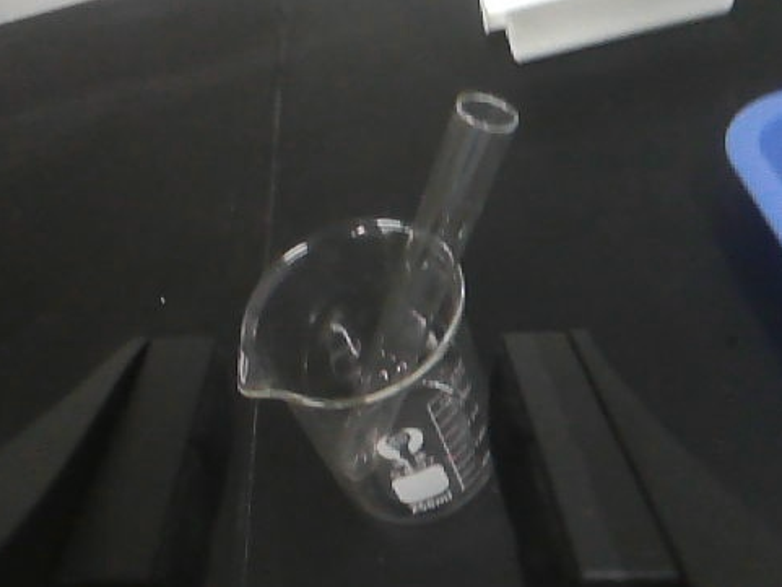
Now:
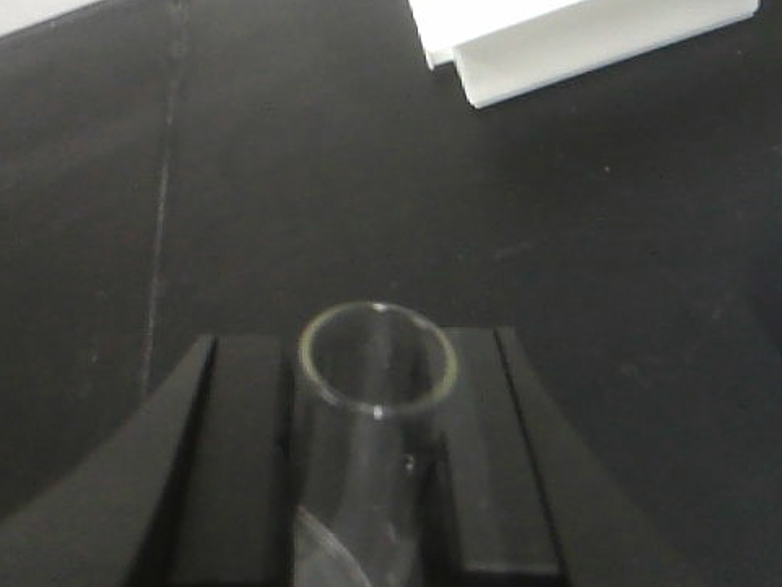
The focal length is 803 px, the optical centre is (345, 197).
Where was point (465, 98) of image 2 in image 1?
[511, 56]
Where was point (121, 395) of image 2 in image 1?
[252, 231]
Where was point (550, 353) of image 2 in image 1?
[552, 217]
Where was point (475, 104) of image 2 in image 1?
[518, 61]
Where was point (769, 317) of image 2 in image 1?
[699, 201]
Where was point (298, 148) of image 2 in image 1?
[382, 82]
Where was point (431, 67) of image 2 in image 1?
[487, 32]
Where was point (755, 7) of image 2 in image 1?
[730, 5]
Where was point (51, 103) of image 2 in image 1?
[185, 38]
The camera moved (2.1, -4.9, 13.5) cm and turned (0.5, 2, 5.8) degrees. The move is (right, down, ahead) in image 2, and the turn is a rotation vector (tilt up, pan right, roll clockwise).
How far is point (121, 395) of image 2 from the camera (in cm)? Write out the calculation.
Same point in image 1: (252, 231)
Lens distortion: small
Corrected for the turn = (252, 231) rotated by (-0.5, -2, -5.8) degrees = (228, 249)
Disparity in y = 249 − 395 = -146 px
Pixels from centre = 249 − 197 = 52 px
Depth = (focal length × move down − pixels from centre × move ahead) ÷ disparity = (803 × (-4.9) − 52 × 13.5) ÷ (-146) = (-3934.7 − 702) ÷ (-146) = -4636.7 ÷ (-146) = 31.8 cm
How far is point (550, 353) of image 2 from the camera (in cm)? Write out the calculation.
Same point in image 1: (552, 217)
Lens distortion: small
Corrected for the turn = (552, 217) rotated by (-0.5, -2, -5.8) degrees = (524, 204)
Disparity in y = 204 − 353 = -149 px
Pixels from centre = 204 − 197 = 7 px
Depth = (focal length × move down − pixels from centre × move ahead) ÷ disparity = (803 × (-4.9) − 7 × 13.5) ÷ (-149) = (-3934.7 − 94.5) ÷ (-149) = -4029.2 ÷ (-149) = 27.0 cm
